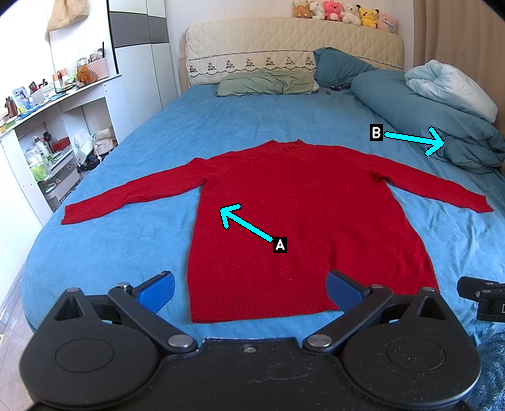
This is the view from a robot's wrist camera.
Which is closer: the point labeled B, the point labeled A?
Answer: That's the point labeled A.
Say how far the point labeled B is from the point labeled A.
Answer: Somewhere around 774 millimetres.
